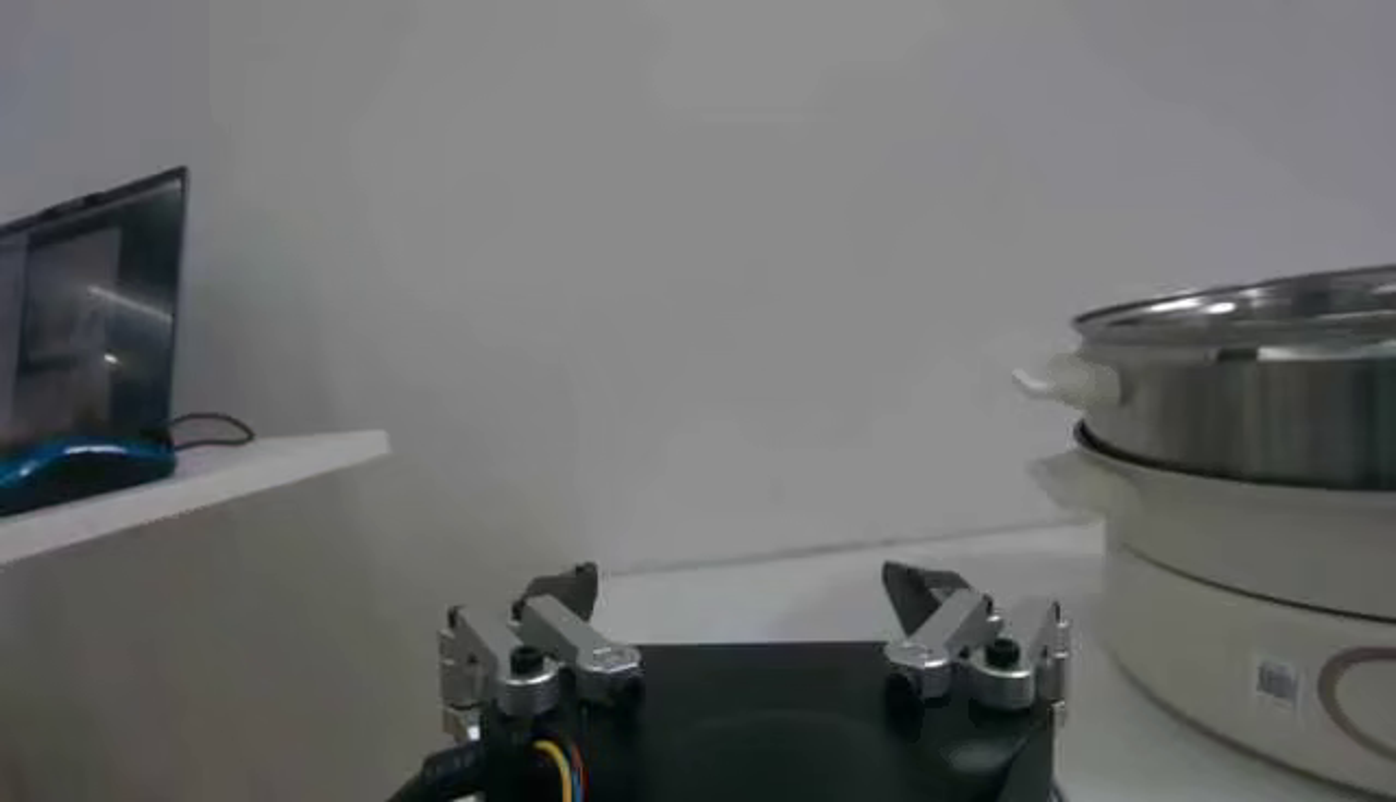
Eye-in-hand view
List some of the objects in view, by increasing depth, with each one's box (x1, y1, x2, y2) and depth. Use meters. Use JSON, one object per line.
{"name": "stainless steel steamer pot", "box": [1014, 266, 1396, 490], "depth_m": 0.293}
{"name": "white electric cooker", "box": [1034, 447, 1396, 795], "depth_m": 0.325}
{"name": "blue computer mouse", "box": [0, 436, 177, 514], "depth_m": 0.367}
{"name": "white electric cooker", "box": [593, 525, 1368, 802], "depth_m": 0.380}

